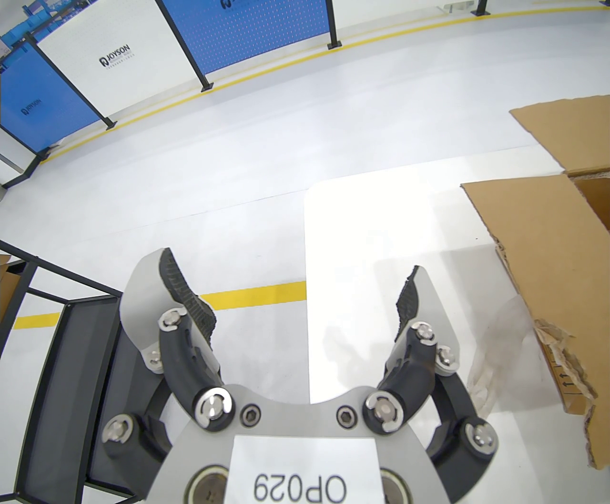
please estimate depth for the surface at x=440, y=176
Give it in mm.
431
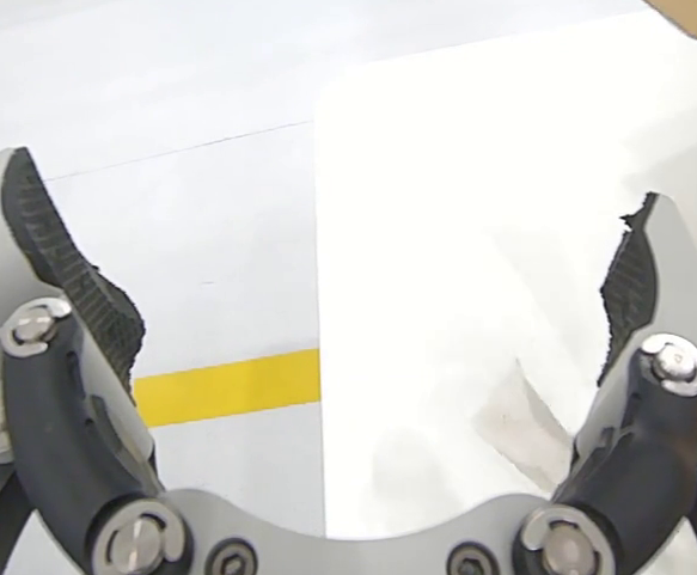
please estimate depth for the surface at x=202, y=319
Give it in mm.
1154
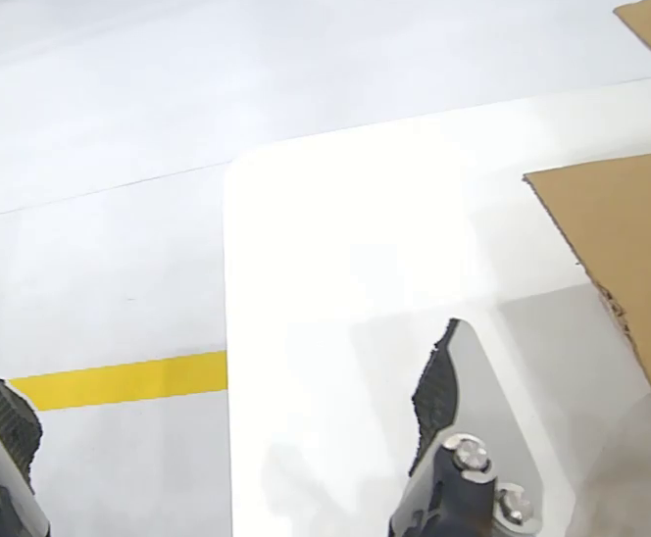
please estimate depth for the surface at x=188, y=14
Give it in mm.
1760
